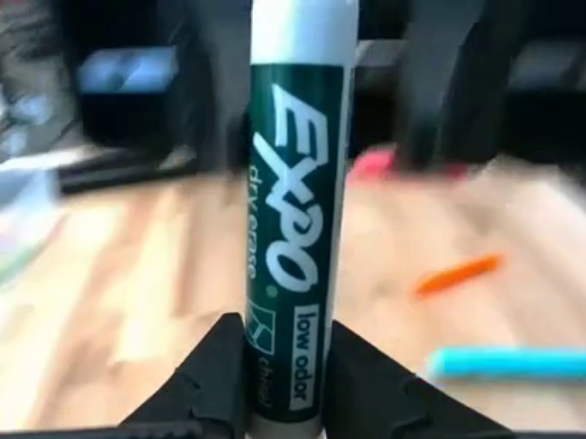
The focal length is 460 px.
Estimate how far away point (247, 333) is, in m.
0.087
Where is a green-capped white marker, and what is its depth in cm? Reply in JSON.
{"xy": [302, 28], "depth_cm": 6.6}
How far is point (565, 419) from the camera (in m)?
0.275
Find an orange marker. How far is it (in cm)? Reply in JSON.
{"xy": [449, 277], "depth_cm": 38.4}
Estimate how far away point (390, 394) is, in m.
0.069
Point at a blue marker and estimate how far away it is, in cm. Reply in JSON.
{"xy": [566, 364], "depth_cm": 28.9}
